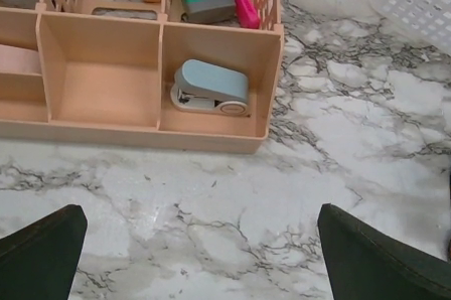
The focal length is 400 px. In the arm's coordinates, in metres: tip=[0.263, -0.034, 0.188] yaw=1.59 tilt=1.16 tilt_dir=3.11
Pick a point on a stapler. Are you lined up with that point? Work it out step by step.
Stapler: pixel (206, 88)
Spot straight below the gripper: (187, 248)
Error right in the picture ≈ 0.010 m
Error up in the picture ≈ 0.117 m
Picture right, in the arm's axes = (cos(yaw), sin(yaw)) = (cos(1.59), sin(1.59)) = (-0.019, 1.000)
Picture up, in the arm's axes = (-sin(yaw), cos(yaw)) = (-1.000, -0.019)
Move = error right × picture right + error up × picture up = 0.010 × (-0.019, 1.000) + 0.117 × (-1.000, -0.019) = (-0.117, 0.008) m
Goal = tip + move = (0.263, -0.034) + (-0.117, 0.008) = (0.146, -0.026) m
Length of the move = √((-0.117)² + 0.008²) = 0.117 m
Lined up (within 0.02 m)? 0.117 ≥ 0.02, so no
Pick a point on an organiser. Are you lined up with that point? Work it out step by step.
Organiser: pixel (110, 62)
Spot straight below the gripper: (187, 248)
Error right in the picture ≈ -0.066 m
Error up in the picture ≈ 0.143 m
Picture right, in the arm's axes = (cos(yaw), sin(yaw)) = (cos(1.59), sin(1.59)) = (-0.019, 1.000)
Picture up, in the arm's axes = (-sin(yaw), cos(yaw)) = (-1.000, -0.019)
Move = error right × picture right + error up × picture up = -0.066 × (-0.019, 1.000) + 0.143 × (-1.000, -0.019) = (-0.142, -0.069) m
Goal = tip + move = (0.263, -0.034) + (-0.142, -0.069) = (0.121, -0.103) m
Length of the move = √((-0.142)² + (-0.069)²) = 0.158 m
Lined up (within 0.02 m)? 0.158 ≥ 0.02, so no
